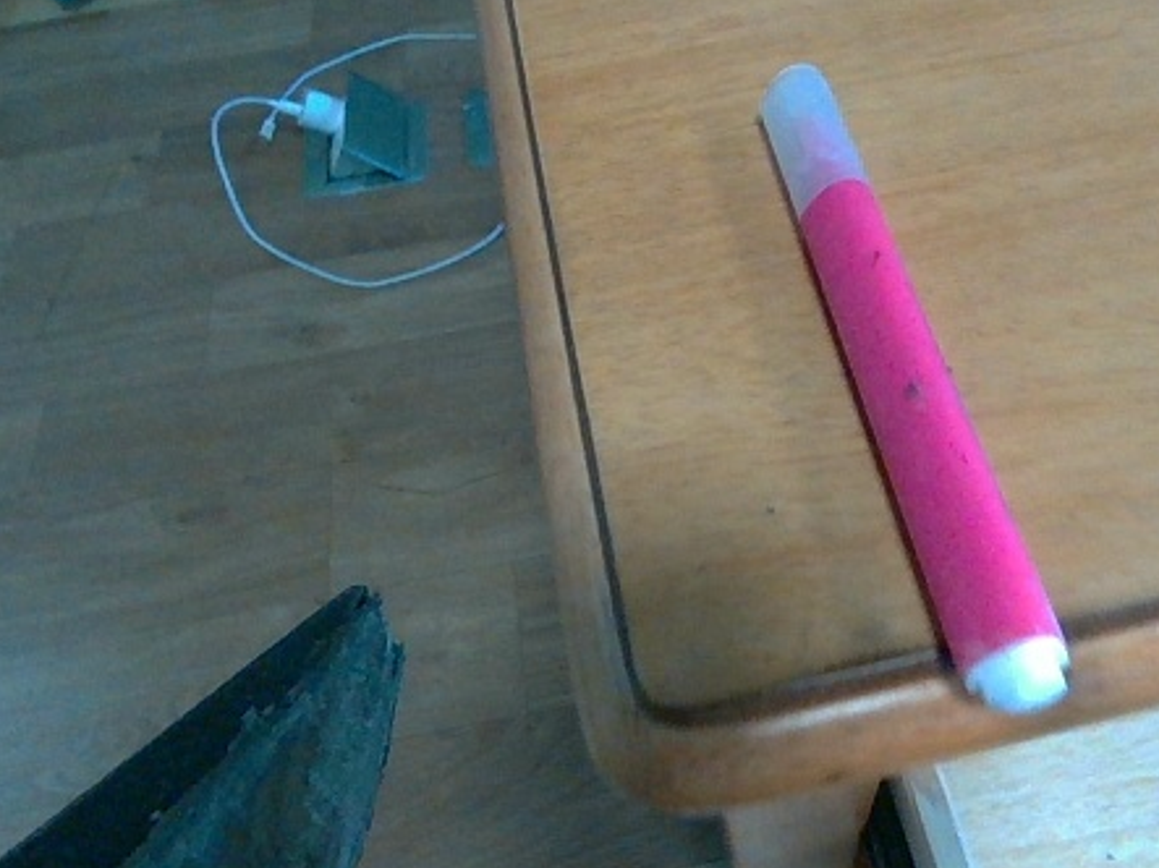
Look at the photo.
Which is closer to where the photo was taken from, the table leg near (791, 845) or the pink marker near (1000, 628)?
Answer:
the pink marker
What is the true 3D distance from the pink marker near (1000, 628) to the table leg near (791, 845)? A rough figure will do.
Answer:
15 cm
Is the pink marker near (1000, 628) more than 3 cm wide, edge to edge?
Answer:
no
